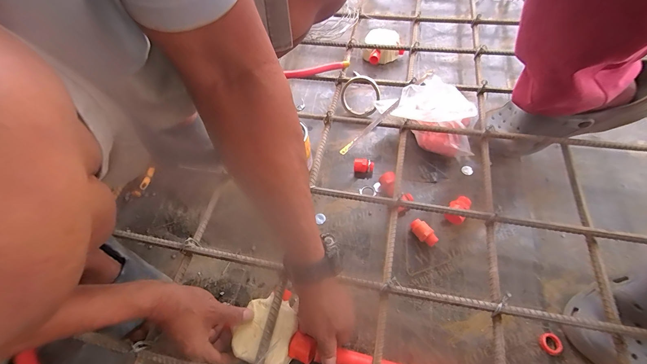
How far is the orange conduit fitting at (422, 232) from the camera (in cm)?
51.7
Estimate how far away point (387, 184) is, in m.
0.558
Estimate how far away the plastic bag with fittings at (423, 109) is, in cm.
58.6
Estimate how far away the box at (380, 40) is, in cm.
78.9
